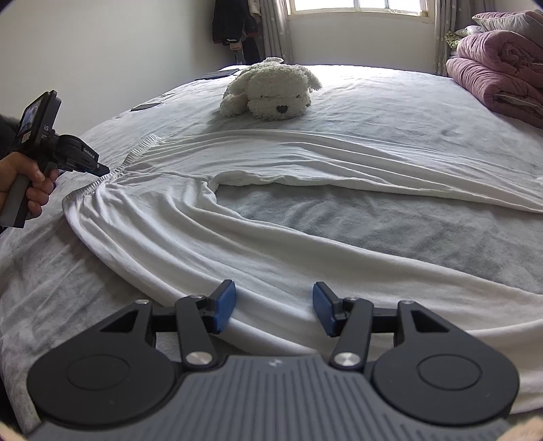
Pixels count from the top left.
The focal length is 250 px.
Find the depth of the spot at pixel (430, 123). I need it in centimetres. A rough figure will do. Don't use digits. thirty-nine centimetres
Work out which of the spot at pixel (220, 233) and the spot at pixel (267, 26) is closer to the camera. the spot at pixel (220, 233)
Taking the spot at pixel (264, 186) as the reference, how far behind it is the spot at pixel (99, 158) in depth? I need it in centimetres. A rough figure will do. Don't use digits. twenty-two centimetres
What depth would a depth sensor at the camera report for the spot at pixel (110, 248)? I need it in centimetres. A rough figure will do. Don't use digits. twenty-two centimetres
Does the spot at pixel (125, 234) fall at a range of less than 10 centimetres from the camera? no
